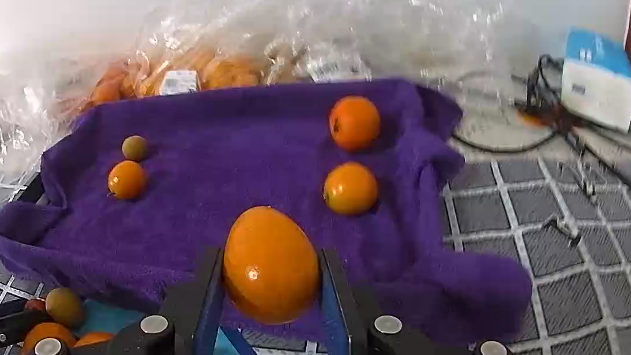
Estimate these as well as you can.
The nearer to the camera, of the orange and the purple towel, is the orange.
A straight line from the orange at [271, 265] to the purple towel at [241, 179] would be 18 centimetres long.
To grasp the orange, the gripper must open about 3 centimetres.
